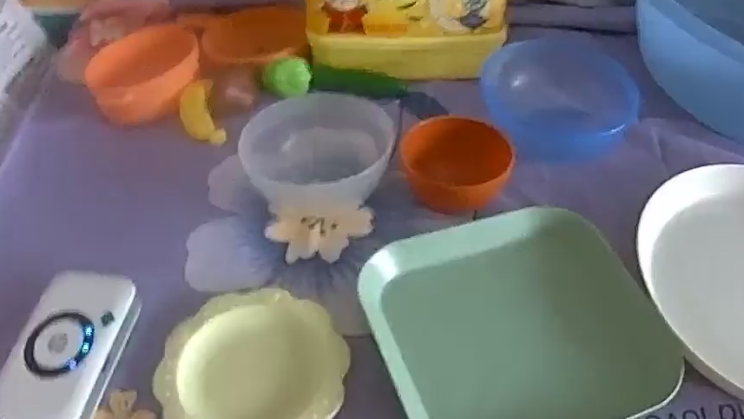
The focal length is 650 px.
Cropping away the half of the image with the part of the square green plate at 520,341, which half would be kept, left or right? Left.
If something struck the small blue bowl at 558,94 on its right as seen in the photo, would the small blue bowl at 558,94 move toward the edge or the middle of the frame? The middle.
